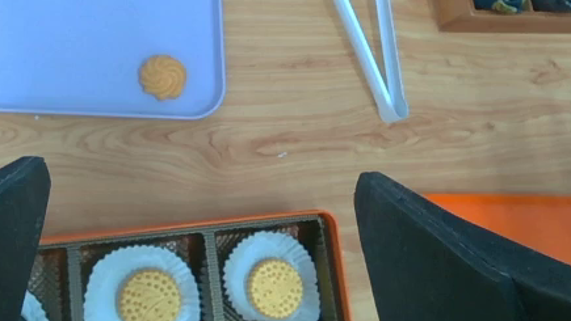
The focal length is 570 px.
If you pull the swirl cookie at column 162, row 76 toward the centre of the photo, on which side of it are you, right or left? right
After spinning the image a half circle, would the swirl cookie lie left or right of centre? right
